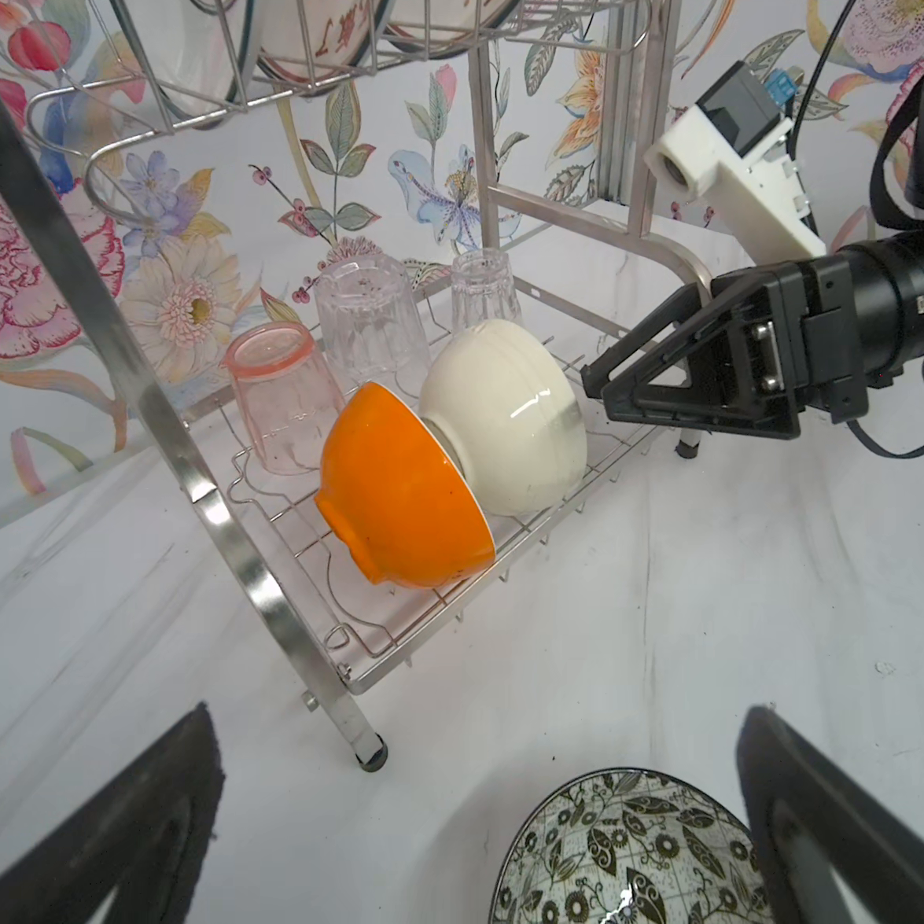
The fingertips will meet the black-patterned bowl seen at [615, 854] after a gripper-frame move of 6.3 cm right, 17.7 cm down and 7.3 cm forward.
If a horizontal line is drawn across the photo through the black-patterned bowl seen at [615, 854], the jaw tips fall above it.
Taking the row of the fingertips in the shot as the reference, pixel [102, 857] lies below it.
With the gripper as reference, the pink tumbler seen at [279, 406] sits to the left.
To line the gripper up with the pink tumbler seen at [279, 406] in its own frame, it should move 12.6 cm left and 4.9 cm down.
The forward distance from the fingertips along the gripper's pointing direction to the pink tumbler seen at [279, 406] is 25.8 cm.
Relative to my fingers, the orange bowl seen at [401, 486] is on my left.
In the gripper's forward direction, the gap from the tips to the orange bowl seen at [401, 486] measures 15.4 cm.
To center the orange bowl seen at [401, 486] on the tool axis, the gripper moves 3.4 cm left and 4.3 cm down.
